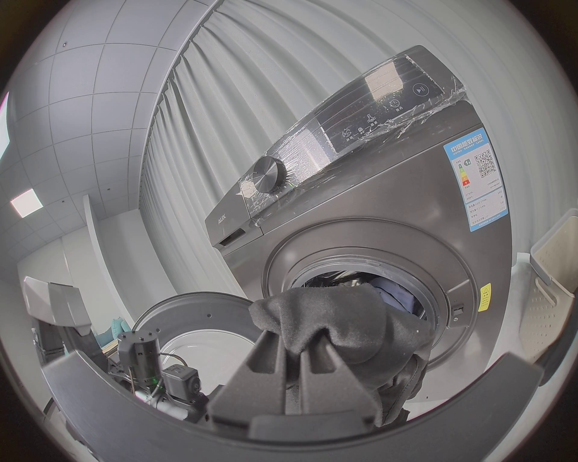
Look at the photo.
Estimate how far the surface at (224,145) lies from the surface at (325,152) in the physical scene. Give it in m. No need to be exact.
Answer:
I'd say 1.03 meters.
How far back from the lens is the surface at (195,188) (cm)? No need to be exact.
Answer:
About 125 centimeters.
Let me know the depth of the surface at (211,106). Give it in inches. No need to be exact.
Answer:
It's roughly 36 inches from the lens.
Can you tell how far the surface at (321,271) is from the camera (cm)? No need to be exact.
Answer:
Roughly 27 centimeters.
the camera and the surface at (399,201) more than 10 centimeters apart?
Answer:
Yes.
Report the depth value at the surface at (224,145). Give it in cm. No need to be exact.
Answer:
Close to 95 centimeters.
